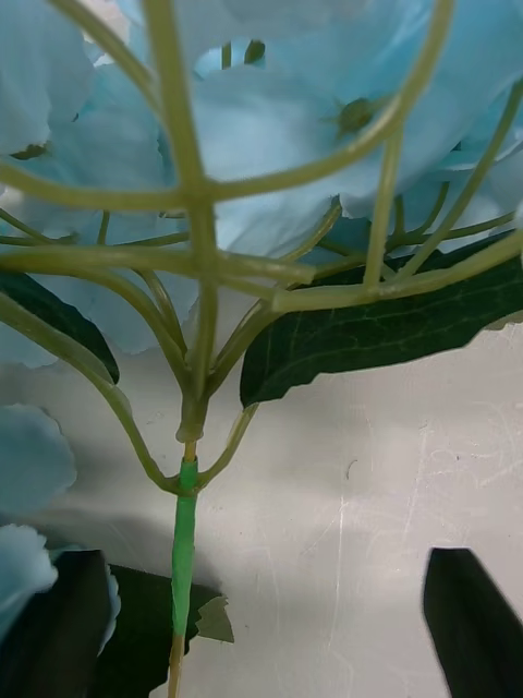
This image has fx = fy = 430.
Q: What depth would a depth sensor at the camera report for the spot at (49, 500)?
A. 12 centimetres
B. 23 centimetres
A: A
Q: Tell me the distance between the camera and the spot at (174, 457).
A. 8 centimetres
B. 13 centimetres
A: B
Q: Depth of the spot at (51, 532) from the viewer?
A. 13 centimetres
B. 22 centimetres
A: A
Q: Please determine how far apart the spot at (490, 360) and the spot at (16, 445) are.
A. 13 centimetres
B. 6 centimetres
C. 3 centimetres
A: A
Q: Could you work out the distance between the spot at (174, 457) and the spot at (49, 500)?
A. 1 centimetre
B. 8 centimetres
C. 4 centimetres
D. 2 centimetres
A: C
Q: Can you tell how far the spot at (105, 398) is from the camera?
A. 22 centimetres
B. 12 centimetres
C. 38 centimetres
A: B
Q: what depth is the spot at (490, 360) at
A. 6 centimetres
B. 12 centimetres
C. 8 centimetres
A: B
